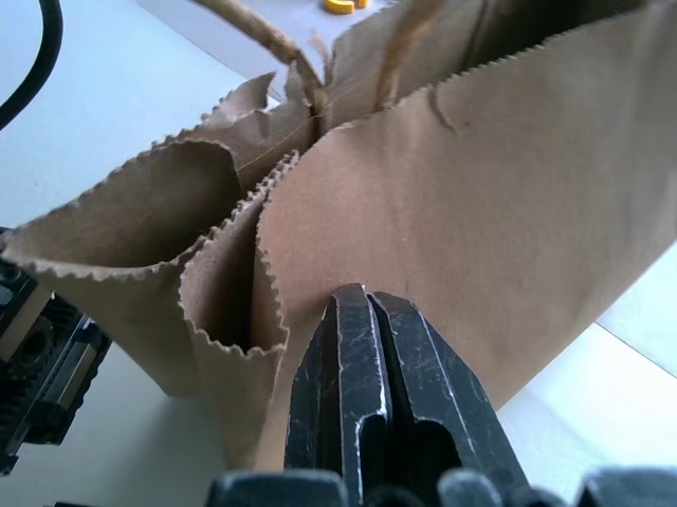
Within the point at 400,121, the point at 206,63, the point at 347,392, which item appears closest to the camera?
the point at 347,392

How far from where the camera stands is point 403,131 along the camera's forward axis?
0.101 meters

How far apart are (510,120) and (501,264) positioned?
0.040 m

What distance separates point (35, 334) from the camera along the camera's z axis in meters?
0.106

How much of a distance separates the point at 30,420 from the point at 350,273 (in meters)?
0.088

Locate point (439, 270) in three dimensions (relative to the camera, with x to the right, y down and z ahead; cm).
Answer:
(2.9, 0.5, 11.6)

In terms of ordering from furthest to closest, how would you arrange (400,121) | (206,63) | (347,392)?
(206,63) > (400,121) > (347,392)

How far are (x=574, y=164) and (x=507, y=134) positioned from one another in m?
0.026

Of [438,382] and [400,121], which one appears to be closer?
[438,382]

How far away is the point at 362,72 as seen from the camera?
0.322 feet

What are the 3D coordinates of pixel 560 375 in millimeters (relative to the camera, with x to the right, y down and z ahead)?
(103, 56, 188)

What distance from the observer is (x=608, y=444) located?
17.3 centimetres

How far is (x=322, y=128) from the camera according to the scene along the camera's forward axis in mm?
104

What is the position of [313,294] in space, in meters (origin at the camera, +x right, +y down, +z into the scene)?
(-0.005, 0.009, 0.096)

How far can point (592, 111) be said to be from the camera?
0.394 ft

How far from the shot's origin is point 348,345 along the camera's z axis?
6.8cm

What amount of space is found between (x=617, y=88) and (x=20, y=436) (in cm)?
18.7

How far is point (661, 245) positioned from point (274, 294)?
5.68 inches

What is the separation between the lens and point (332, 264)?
0.320ft

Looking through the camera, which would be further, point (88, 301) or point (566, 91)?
point (566, 91)

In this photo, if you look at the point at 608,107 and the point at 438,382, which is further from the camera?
the point at 608,107

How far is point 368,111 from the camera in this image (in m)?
0.108
